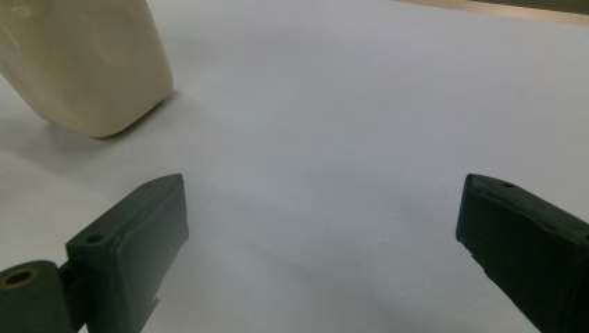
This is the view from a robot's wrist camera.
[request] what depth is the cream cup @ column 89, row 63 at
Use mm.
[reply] The cream cup @ column 89, row 63 sits about 170 mm away.
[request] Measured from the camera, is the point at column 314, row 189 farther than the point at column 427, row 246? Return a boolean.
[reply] True
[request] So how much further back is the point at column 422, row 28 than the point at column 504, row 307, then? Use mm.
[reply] Estimated 182 mm.
